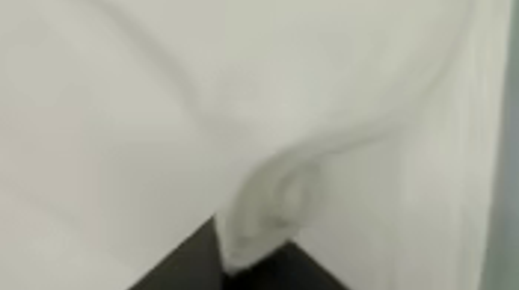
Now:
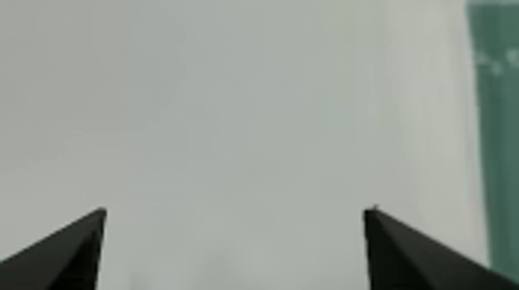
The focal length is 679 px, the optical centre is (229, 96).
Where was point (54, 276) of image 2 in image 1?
on the gripper
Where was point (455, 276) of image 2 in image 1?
on the gripper
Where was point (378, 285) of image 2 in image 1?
on the gripper
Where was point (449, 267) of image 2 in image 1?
on the gripper
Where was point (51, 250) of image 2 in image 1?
on the gripper
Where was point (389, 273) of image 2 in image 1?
on the gripper
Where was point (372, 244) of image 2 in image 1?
on the gripper
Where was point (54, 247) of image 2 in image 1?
on the gripper
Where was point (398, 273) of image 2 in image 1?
on the gripper
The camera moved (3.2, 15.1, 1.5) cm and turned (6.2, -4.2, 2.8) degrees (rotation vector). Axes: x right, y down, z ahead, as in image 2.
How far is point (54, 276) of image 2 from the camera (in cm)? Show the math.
Same point in image 1: it moves with the camera, so can't triangulate
Estimated depth ~ 15.1 cm
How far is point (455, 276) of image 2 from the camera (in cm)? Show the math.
Same point in image 1: it moves with the camera, so can't triangulate
Estimated depth ~ 14.7 cm
